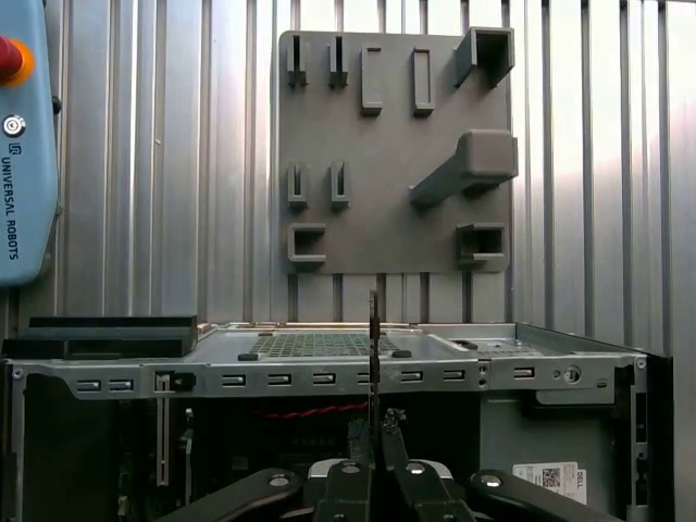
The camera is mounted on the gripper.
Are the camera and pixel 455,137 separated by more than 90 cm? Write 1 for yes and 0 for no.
0
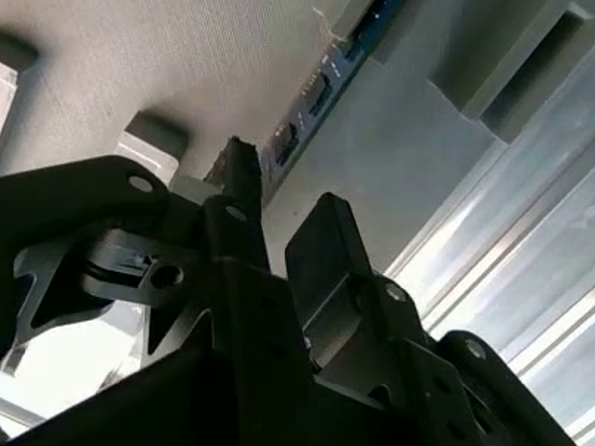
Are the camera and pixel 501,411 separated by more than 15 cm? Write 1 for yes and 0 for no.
0
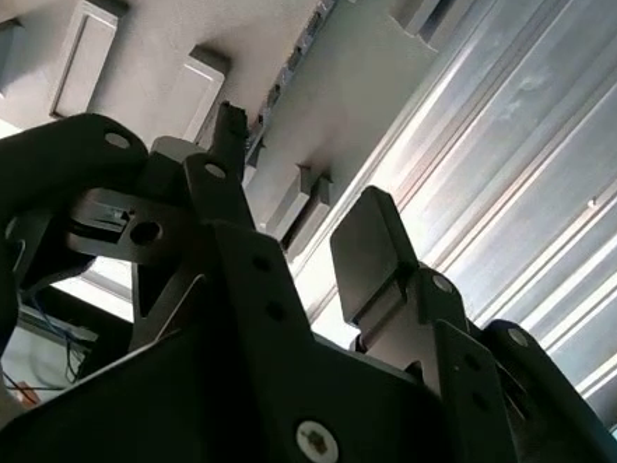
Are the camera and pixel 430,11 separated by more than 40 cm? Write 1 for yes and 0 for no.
0
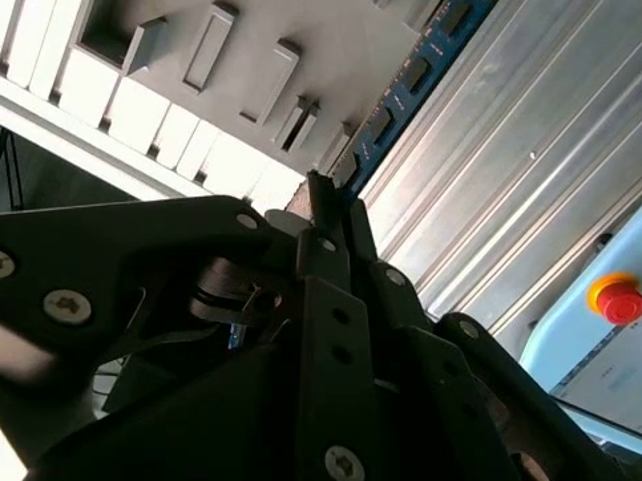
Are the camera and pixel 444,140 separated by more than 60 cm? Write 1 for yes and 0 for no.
0
